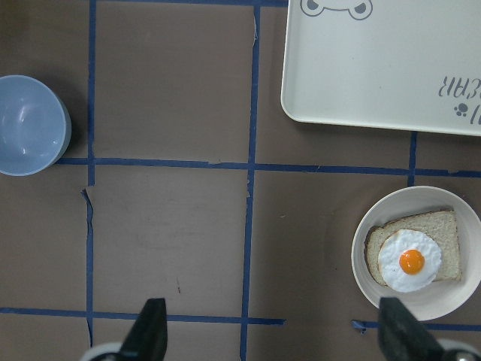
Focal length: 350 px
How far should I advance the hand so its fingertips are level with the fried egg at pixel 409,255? 33.1 centimeters or so.
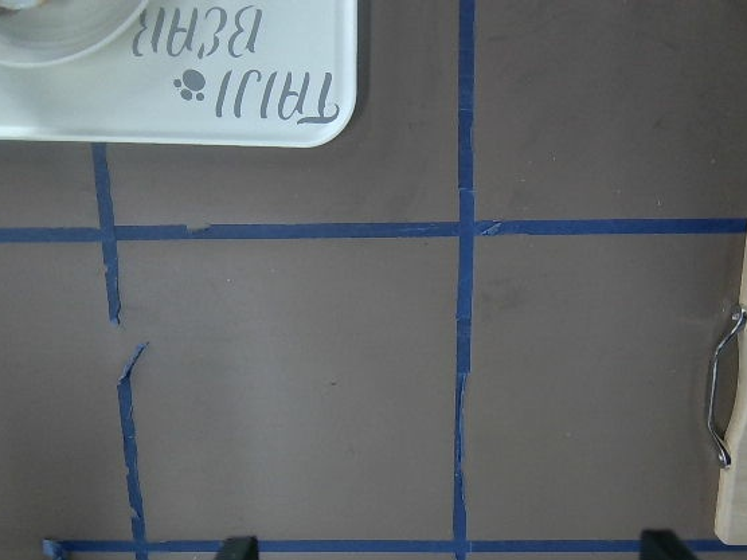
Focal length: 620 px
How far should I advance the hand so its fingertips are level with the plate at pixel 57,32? 26.4 centimeters or so.
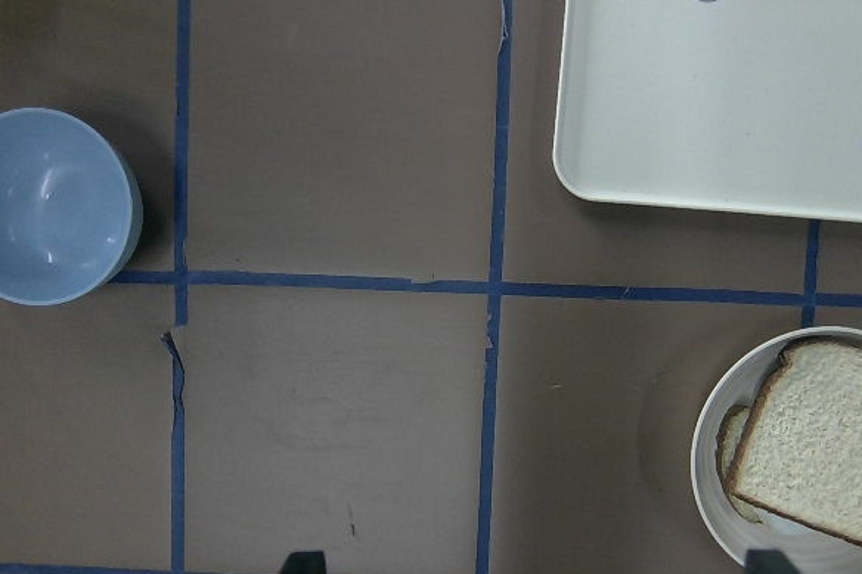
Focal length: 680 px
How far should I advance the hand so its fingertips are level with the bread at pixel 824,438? 32.8 centimeters or so.
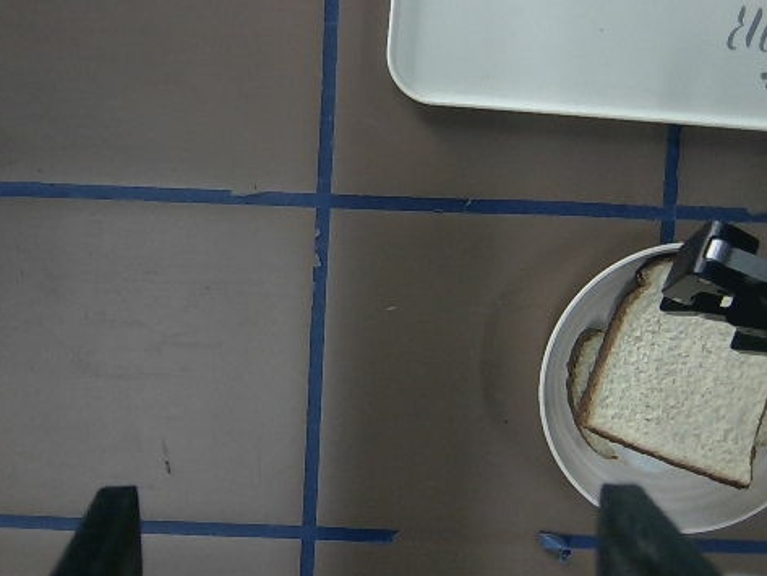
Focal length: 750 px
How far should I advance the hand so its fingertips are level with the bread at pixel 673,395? 32.2 centimeters or so.
